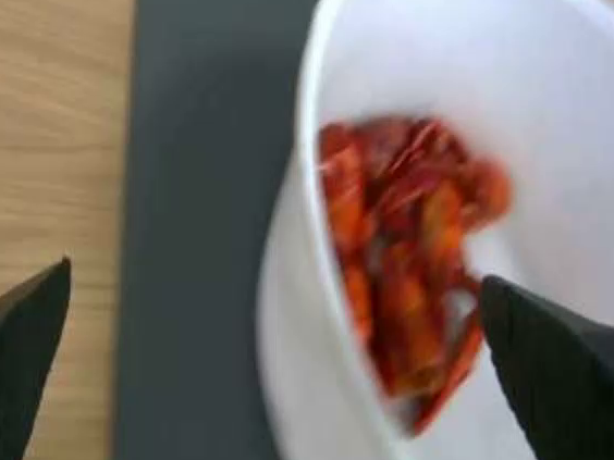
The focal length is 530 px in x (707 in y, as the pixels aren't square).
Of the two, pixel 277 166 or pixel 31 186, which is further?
pixel 277 166

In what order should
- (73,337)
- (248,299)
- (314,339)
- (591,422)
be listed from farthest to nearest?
(248,299) → (73,337) → (314,339) → (591,422)

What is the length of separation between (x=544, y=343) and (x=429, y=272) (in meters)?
0.143

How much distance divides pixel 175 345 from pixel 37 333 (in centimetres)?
12.0

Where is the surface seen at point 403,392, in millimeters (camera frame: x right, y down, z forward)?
(42, 54, 237)

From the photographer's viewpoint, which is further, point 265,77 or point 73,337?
point 265,77

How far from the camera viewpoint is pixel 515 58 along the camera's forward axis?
11.01 inches

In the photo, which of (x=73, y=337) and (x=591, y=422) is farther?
(x=73, y=337)

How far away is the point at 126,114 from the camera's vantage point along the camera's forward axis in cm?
26.3

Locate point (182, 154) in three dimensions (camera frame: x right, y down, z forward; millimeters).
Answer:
(-63, -29, 265)

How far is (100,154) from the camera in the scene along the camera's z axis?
24.8 centimetres

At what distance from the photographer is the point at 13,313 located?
0.311ft

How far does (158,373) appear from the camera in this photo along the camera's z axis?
8.49 inches

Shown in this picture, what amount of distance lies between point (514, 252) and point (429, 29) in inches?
4.25

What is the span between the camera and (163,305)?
0.750ft

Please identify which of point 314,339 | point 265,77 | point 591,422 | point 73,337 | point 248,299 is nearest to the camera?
point 591,422

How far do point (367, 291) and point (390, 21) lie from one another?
0.299 ft

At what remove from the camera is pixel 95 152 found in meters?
0.247

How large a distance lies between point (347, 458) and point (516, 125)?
0.183 meters

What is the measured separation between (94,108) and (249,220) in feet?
0.291

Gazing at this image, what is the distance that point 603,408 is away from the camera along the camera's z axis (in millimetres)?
94

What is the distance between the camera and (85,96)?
0.257m

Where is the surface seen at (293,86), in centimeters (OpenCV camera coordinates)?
(-0.9, -6.3, 31.8)
